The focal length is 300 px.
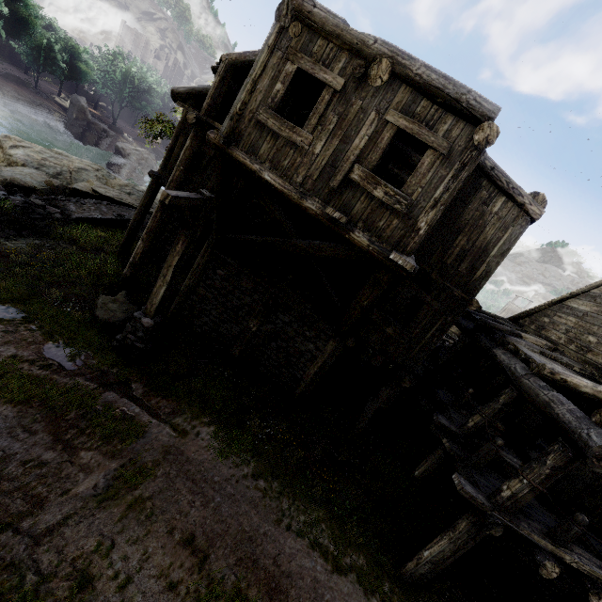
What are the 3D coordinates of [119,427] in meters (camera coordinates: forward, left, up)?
(6.00, 3.61, -2.52)

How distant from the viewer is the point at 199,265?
9.64 m

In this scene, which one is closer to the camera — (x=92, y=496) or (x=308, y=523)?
(x=92, y=496)

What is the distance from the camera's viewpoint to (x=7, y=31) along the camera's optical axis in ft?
113

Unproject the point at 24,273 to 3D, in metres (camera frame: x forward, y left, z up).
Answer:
(9.09, 8.34, 0.84)

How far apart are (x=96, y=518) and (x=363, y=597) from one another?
4.81 meters

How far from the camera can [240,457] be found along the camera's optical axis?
683cm

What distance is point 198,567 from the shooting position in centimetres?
473

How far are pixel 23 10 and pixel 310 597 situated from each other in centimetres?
5772

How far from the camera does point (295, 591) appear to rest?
16.7 ft

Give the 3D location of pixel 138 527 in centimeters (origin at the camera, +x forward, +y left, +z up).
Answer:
(479, 258, -360)

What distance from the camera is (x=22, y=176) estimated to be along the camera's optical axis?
58.1 feet

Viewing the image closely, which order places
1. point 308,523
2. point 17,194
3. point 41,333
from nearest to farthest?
1. point 308,523
2. point 41,333
3. point 17,194

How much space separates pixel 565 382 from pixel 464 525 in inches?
168

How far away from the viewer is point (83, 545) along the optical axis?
169 inches

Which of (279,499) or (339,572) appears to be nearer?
(339,572)

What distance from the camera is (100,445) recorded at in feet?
18.2

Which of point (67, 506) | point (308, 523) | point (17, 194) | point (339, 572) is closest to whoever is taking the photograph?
point (67, 506)

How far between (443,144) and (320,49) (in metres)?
3.02

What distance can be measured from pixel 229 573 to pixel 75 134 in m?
54.9

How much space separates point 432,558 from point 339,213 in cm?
731

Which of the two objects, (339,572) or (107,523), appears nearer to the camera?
(107,523)

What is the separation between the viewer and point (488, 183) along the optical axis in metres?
7.57
